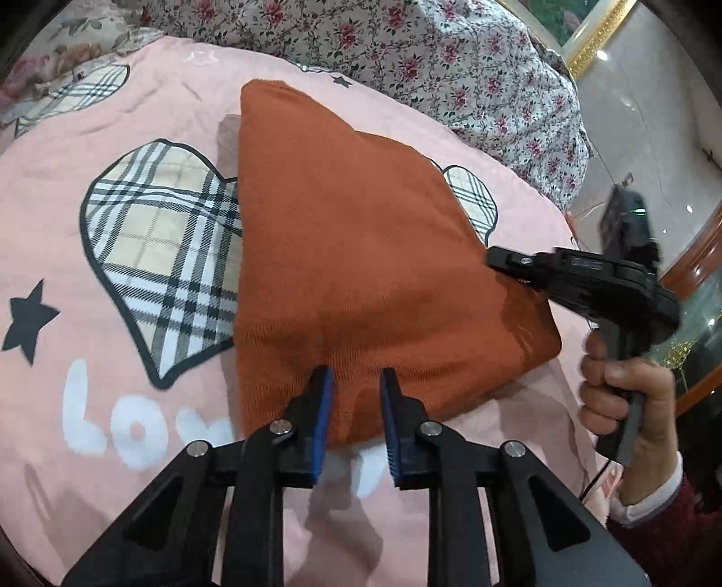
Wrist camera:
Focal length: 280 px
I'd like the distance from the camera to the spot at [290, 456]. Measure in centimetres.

6.7 centimetres.

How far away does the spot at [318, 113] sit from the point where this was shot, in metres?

0.223 metres.

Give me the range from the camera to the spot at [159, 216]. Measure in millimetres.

137 millimetres.

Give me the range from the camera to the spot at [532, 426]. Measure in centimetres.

17.8 centimetres.

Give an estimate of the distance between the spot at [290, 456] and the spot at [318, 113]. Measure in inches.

10.8 inches.

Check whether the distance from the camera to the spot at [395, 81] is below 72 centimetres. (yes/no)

Yes.

